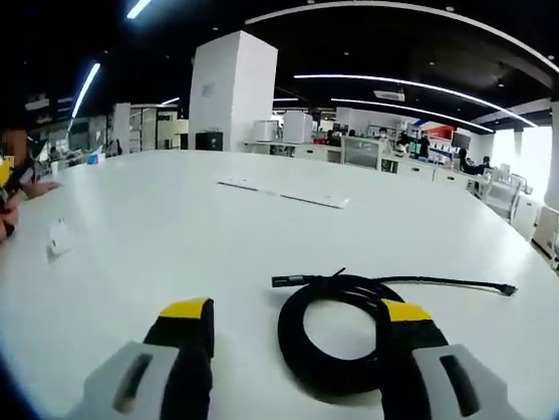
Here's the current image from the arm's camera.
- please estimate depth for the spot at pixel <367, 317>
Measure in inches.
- 5.2 inches
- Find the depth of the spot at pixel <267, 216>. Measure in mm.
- 312 millimetres
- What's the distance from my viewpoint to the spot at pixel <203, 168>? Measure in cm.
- 71.0 centimetres
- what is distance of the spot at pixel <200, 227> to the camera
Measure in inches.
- 10.5 inches
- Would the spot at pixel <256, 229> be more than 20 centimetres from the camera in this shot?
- yes
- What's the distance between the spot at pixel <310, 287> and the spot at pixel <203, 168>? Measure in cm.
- 66.8 centimetres
